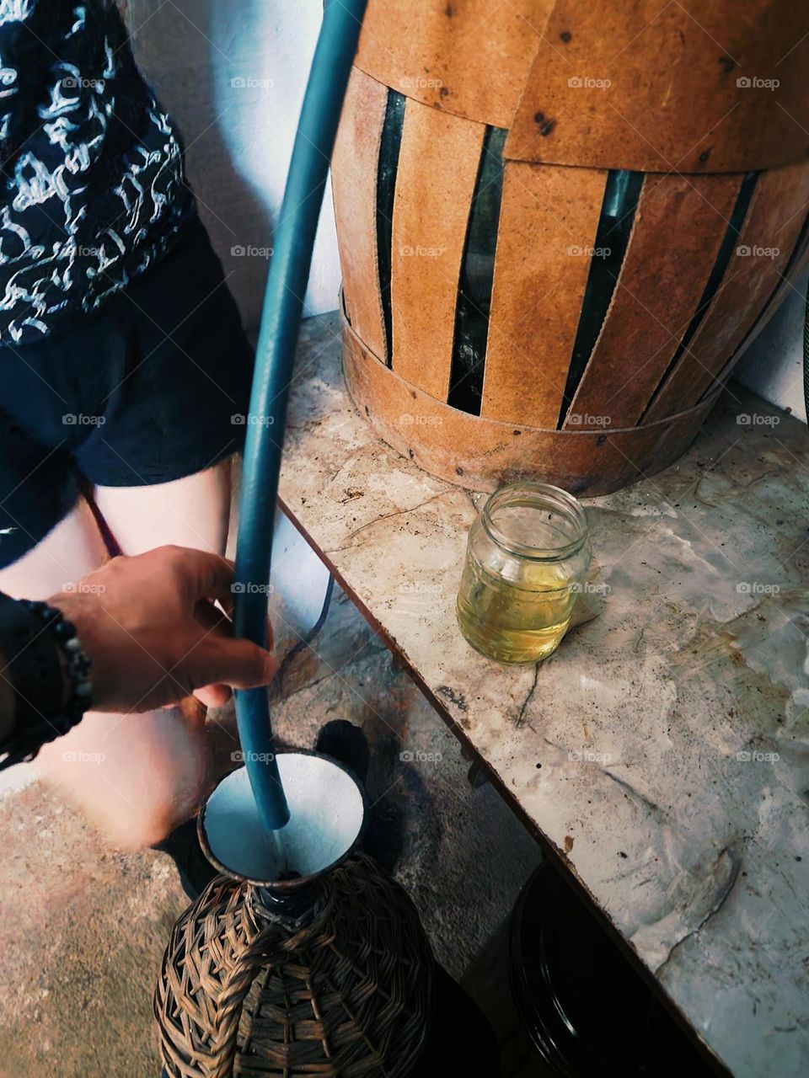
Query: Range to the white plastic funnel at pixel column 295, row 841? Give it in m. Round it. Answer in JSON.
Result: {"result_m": 0.71}
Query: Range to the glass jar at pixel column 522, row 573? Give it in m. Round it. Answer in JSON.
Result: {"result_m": 0.76}
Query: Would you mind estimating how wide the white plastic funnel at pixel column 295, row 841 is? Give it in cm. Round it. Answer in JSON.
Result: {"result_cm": 12}
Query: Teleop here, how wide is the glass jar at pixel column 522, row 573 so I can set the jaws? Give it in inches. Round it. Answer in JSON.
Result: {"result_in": 4}
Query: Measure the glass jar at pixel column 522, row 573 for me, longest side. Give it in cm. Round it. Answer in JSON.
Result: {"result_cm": 14}
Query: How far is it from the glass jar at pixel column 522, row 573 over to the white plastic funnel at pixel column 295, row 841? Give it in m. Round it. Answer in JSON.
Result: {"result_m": 0.26}
